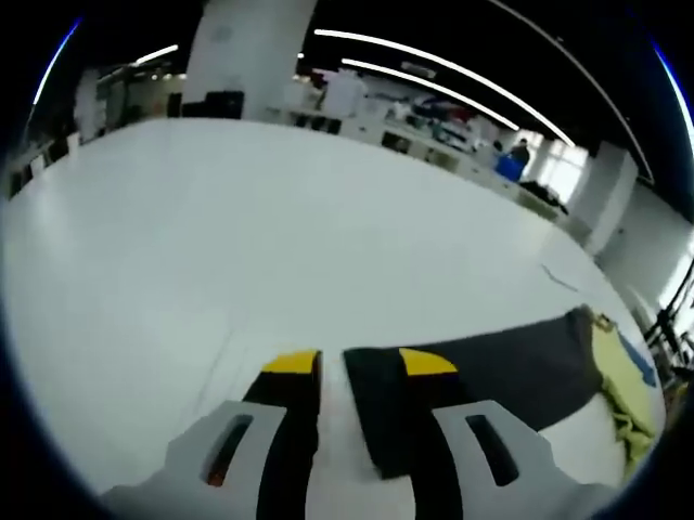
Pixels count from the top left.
- How much more depth does point [480, 173] have than point [214, 122]?
a) 491 centimetres
b) 245 centimetres
c) 61 centimetres
d) 122 centimetres
- d
- Give me the range from the camera to point [241, 181].
a) 28 centimetres
b) 51 centimetres
- a
- Please give distance of point [214, 122] from point [241, 181].
a) 113 centimetres
b) 335 centimetres
c) 66 centimetres
d) 195 centimetres
- c
